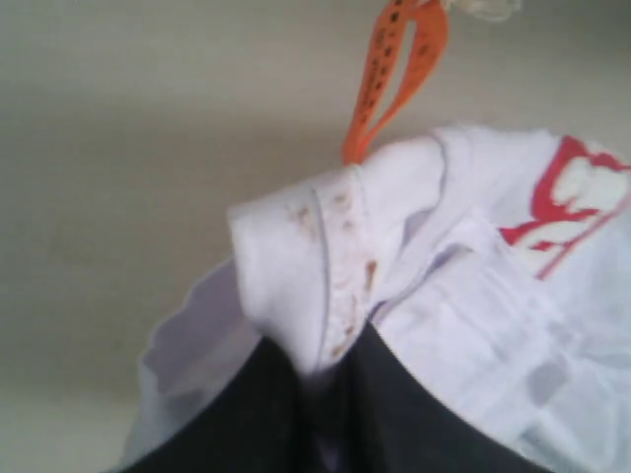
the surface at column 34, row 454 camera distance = 14.6 inches.
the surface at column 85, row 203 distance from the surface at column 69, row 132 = 2.0 inches.
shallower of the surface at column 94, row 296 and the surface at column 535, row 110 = The surface at column 535, row 110.
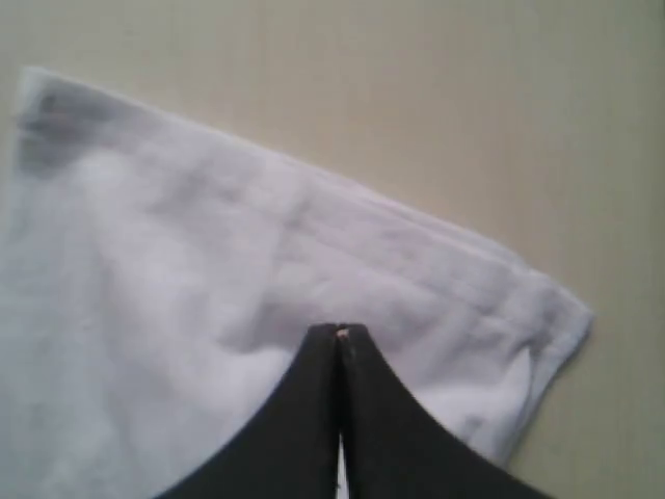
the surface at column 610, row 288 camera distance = 9.0 inches.
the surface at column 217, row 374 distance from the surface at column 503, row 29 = 7.4 inches.
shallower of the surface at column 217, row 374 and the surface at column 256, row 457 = The surface at column 256, row 457.
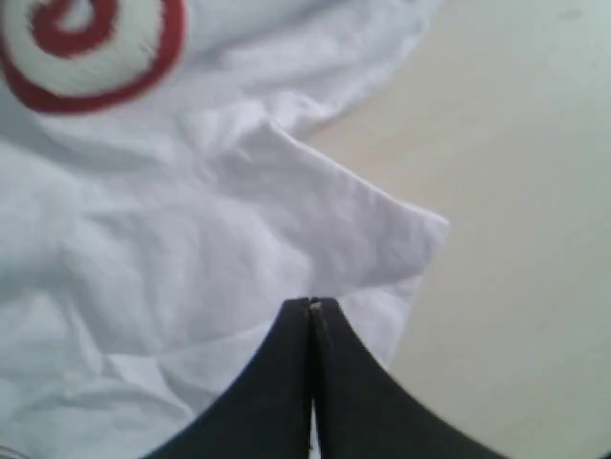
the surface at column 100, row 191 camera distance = 9.4 inches.
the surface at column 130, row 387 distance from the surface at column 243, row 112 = 5.6 inches.
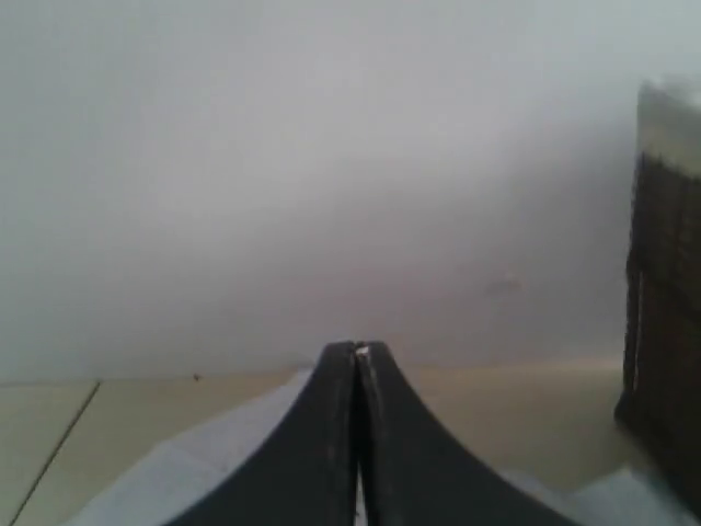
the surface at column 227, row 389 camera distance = 26.2 inches.
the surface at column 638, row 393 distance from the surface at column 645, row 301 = 3.8 inches.
